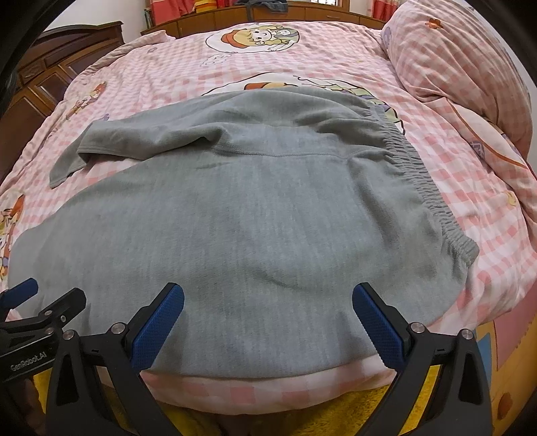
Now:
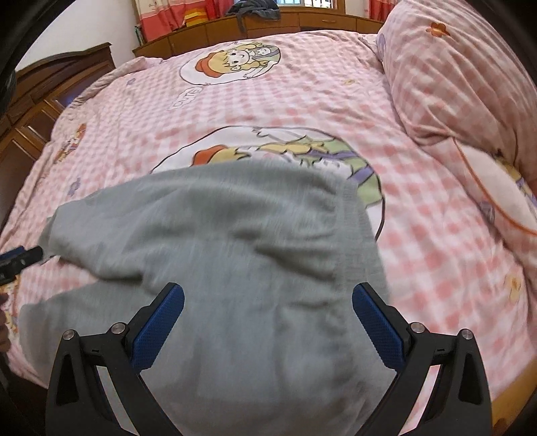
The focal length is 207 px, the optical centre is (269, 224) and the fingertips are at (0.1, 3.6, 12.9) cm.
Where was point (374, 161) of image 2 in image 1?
[389, 103]
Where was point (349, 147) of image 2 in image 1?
[370, 93]
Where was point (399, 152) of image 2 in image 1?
[406, 101]
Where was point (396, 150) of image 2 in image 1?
[404, 100]
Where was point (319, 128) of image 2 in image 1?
[345, 81]
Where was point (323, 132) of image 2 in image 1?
[349, 83]
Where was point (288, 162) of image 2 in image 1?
[330, 91]
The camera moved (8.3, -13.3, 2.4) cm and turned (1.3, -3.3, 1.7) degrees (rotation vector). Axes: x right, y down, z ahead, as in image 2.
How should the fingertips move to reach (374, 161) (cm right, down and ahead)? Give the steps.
In image 1: (389, 103)
Lens distortion: too large to triangulate
Estimated depth ≈ 24.9 cm
Right of the camera ≈ 14.6 cm
Down from the camera ≈ -8.7 cm
From the fingertips = (right, down, depth) - fingertips = (14.6, -8.7, 24.9) - (0.1, 3.6, 12.9) = (14.5, -12.3, 12.0) cm
Between the fingers? no
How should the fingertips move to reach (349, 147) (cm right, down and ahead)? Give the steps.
In image 1: (370, 93)
Lens distortion: too large to triangulate
Estimated depth ≈ 26.7 cm
Right of the camera ≈ 11.6 cm
Down from the camera ≈ -11.1 cm
From the fingertips = (right, down, depth) - fingertips = (11.6, -11.1, 26.7) - (0.1, 3.6, 12.9) = (11.5, -14.7, 13.8) cm
Between the fingers? no
